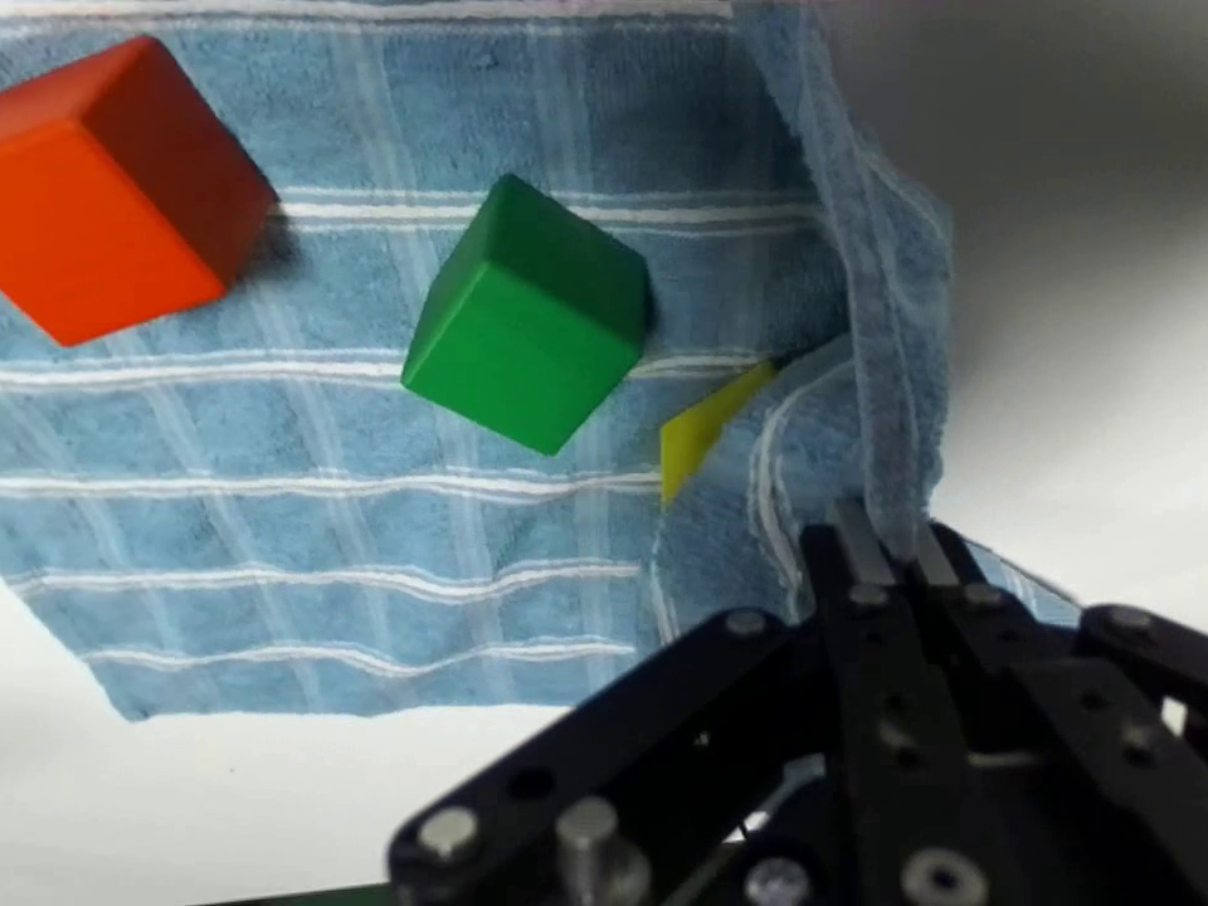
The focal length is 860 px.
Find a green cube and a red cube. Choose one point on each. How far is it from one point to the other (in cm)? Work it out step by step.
Green cube: at (530, 316), depth ~ 22.5 cm
Red cube: at (103, 203), depth ~ 19.7 cm
Offset across the image ~ 9.4 cm
Depth offset = 22.5 - 19.7 = 2.8 cm
Distance = sqrt(offset across the image**2 + depth offset**2) = sqrt(9.4**2 + 2.8**2) = 9.8 cm
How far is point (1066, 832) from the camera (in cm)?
8.5
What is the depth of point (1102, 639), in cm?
11.4
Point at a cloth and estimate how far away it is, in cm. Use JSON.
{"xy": [292, 535], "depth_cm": 35.6}
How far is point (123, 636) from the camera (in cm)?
40.2
